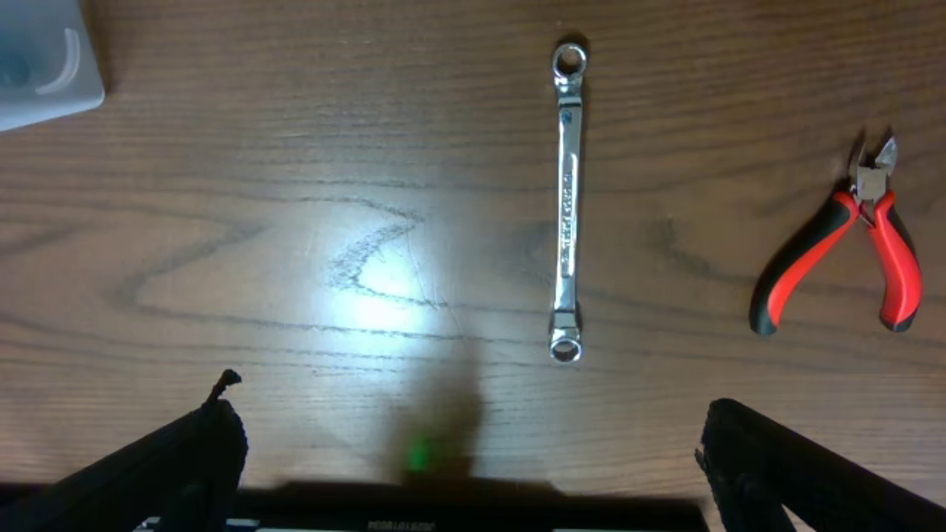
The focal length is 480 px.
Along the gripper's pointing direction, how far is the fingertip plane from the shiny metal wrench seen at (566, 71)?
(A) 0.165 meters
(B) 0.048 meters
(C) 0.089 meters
A
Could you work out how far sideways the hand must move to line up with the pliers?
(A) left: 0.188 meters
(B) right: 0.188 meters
B
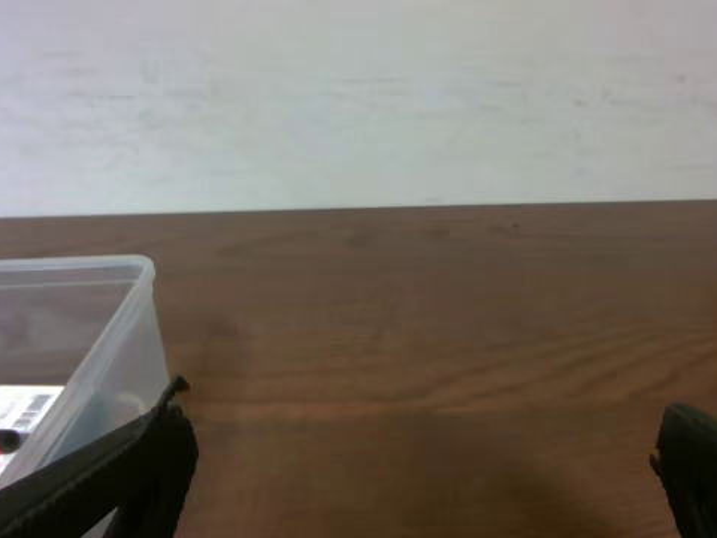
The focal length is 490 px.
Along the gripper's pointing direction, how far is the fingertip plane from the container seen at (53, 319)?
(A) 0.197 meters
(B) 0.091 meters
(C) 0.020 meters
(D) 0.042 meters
A
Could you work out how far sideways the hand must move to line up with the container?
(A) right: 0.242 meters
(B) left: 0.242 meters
B
